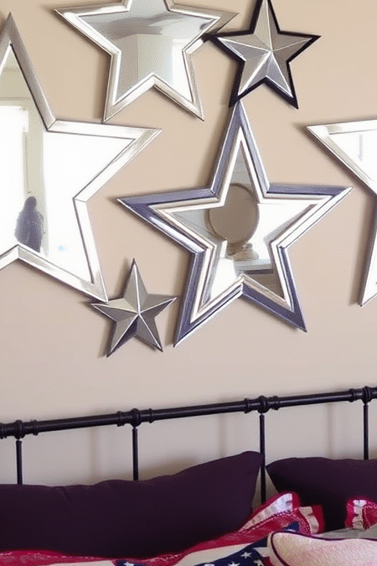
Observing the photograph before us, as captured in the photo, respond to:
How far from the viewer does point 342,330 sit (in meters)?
2.67

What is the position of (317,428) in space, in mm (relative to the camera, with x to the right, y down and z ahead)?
(321, 361, 2667)

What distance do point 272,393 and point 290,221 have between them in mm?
418

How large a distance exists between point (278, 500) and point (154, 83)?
37.9 inches

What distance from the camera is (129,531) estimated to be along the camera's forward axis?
224cm

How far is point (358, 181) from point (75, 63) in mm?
748

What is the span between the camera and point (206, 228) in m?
2.52

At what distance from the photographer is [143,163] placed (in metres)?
2.46

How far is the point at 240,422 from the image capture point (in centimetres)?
259

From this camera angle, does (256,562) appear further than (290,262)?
No

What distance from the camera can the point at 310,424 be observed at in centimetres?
266

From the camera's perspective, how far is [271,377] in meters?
2.62

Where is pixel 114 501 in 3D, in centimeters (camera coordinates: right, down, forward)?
(-16, 46, 227)

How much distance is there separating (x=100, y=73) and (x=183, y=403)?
30.5 inches

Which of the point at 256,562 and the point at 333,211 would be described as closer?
the point at 256,562

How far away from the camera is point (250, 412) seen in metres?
2.58

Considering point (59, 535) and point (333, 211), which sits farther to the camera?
point (333, 211)

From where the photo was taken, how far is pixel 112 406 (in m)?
2.47

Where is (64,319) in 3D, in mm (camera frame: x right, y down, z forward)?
(-276, 81, 2423)

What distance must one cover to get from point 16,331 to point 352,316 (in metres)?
0.84

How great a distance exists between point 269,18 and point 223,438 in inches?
39.0
